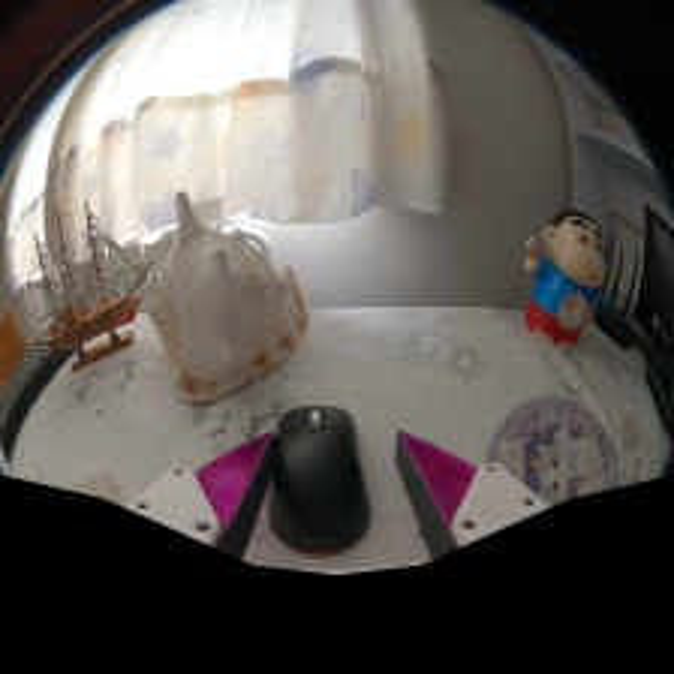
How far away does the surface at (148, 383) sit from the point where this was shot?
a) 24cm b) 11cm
a
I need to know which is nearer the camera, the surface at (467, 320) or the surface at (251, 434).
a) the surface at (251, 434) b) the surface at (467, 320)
a
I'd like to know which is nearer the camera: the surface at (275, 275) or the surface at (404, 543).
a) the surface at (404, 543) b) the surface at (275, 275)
a
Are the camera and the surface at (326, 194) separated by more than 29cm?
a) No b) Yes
b
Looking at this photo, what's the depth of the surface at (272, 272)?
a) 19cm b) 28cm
b
